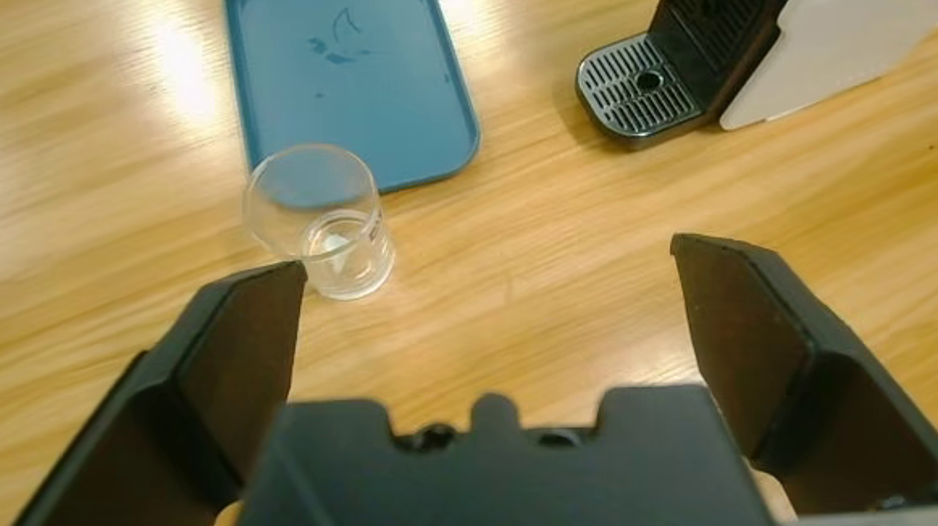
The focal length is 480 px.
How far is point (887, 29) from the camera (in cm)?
32.3
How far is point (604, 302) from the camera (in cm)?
33.6
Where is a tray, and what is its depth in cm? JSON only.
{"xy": [344, 63], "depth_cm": 38.7}
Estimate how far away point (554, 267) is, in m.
0.343
